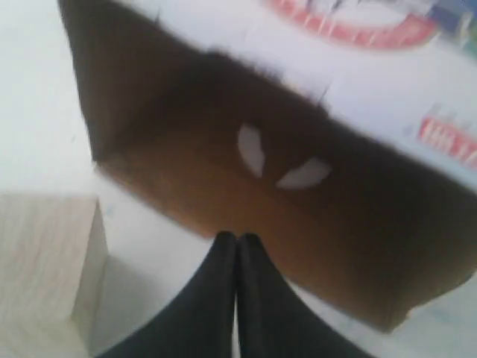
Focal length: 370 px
Check whether the end effector's approach axis comes within 20 mm of the box seen at column 201, row 130. True or false?
=> False.
Tell me the sideways distance I'd have to cover to line up with the wooden cube.
=> Left 85 mm.
Estimate the camera's range to the box seen at column 201, row 130.
=> Roughly 318 mm.
